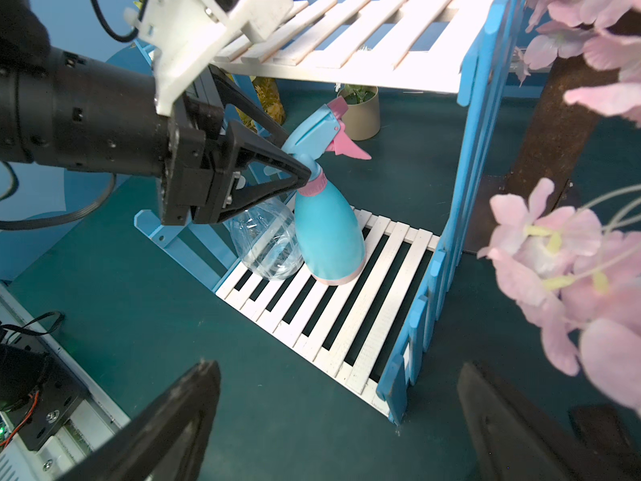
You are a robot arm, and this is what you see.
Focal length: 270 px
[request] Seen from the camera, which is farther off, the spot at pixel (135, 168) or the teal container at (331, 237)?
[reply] It's the teal container at (331, 237).
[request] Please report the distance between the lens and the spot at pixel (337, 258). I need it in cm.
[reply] Close to 33.2 cm.
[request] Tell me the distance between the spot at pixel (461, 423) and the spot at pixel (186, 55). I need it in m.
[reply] Roughly 0.361 m in a straight line.
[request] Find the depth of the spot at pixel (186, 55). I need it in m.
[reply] About 0.153 m.
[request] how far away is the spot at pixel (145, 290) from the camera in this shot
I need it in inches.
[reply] It's roughly 18.5 in from the lens.
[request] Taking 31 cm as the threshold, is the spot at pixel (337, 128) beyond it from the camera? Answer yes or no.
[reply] No
